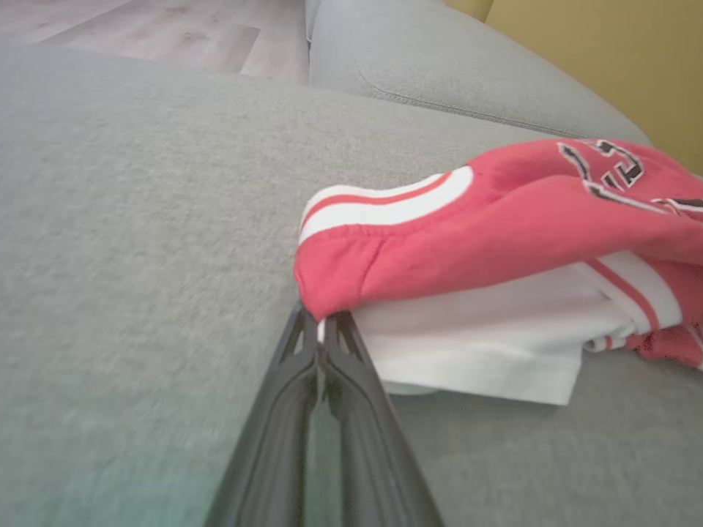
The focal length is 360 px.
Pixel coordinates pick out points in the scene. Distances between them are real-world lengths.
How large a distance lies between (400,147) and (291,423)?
0.206 m

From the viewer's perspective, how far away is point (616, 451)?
121 millimetres

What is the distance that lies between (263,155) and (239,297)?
9.8 centimetres

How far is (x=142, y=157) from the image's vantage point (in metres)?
0.167

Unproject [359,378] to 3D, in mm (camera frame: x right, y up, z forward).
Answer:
(2, -24, 75)

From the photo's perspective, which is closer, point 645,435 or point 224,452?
point 224,452

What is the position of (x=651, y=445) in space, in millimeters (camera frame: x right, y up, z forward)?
(104, -63, 126)

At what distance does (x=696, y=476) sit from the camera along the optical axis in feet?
0.401

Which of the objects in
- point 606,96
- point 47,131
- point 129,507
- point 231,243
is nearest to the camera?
point 129,507

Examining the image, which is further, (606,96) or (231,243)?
(606,96)

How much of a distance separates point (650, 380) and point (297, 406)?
0.150m

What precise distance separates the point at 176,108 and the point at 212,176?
82mm

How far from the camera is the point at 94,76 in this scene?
0.750ft

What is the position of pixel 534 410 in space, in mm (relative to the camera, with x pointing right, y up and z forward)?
(61, -50, 123)

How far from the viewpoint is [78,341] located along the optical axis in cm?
9.9

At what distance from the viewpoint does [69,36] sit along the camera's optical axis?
125.9 cm

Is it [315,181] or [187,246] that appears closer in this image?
[187,246]

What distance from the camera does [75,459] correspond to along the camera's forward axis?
8.0 centimetres

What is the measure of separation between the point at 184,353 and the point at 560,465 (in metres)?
0.122

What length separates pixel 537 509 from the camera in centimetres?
10.3

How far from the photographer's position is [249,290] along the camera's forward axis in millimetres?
127

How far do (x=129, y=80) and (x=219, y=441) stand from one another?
25.4cm

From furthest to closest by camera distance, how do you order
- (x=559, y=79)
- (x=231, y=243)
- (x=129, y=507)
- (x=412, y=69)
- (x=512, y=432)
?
(x=559, y=79), (x=412, y=69), (x=231, y=243), (x=512, y=432), (x=129, y=507)
